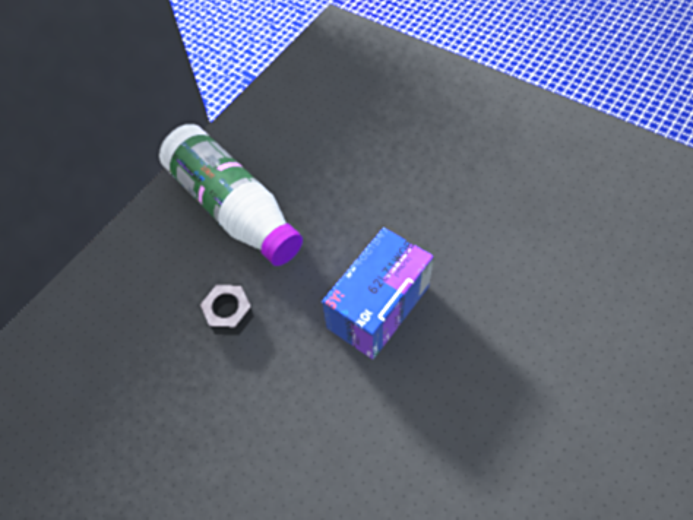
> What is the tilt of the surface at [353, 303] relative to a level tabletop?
0°.
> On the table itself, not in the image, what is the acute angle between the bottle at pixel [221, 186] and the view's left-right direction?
48°.
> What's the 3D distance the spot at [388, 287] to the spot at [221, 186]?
0.151 m.
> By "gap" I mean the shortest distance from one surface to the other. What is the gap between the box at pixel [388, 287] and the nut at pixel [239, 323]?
0.055 m.
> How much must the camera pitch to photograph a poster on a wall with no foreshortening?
60°.
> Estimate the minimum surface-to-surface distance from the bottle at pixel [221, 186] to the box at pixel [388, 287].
0.052 m.
